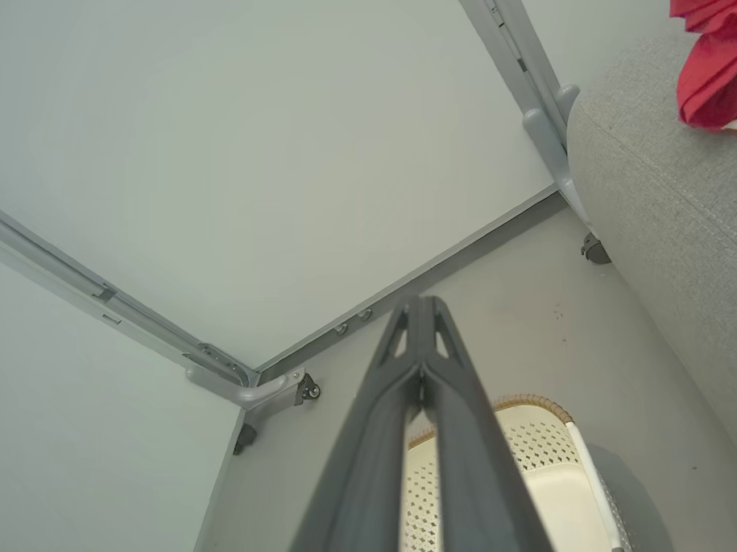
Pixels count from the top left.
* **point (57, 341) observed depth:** 80cm
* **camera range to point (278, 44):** 65cm
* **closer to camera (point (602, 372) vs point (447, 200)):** Point (602, 372)
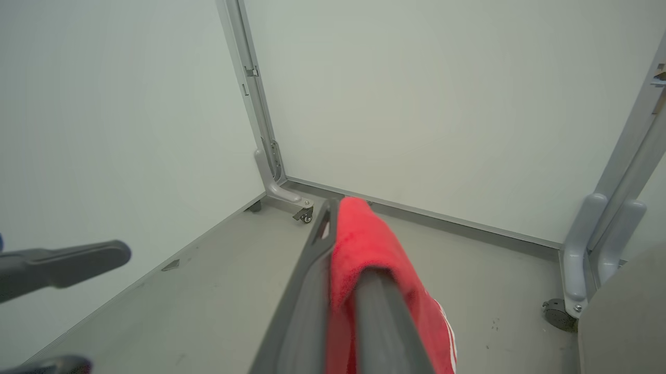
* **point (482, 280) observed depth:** 65cm
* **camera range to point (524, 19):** 47cm
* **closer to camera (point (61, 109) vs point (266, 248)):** Point (61, 109)
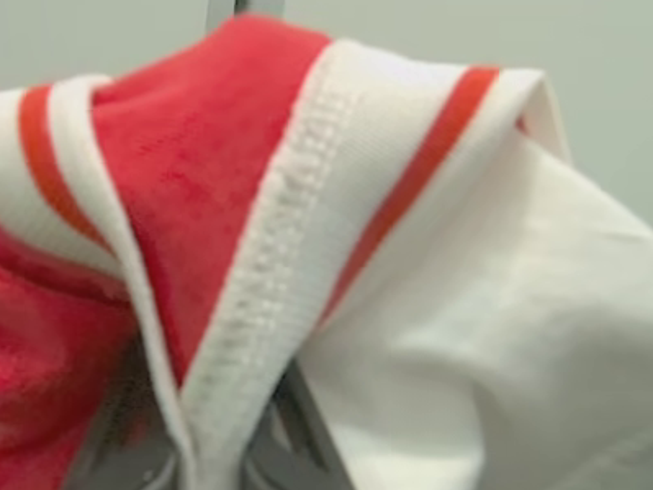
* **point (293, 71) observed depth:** 9cm
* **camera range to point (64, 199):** 8cm
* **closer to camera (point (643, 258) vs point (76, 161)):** Point (76, 161)
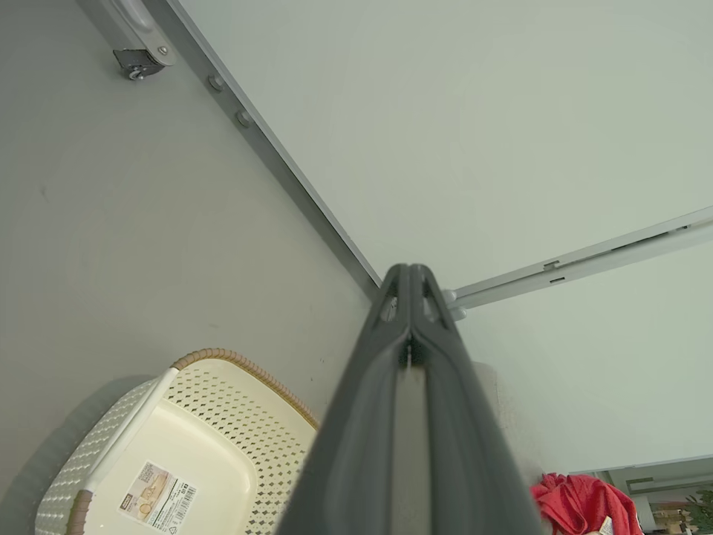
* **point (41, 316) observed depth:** 44cm
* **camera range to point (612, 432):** 114cm
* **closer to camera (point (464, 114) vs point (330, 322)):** Point (464, 114)
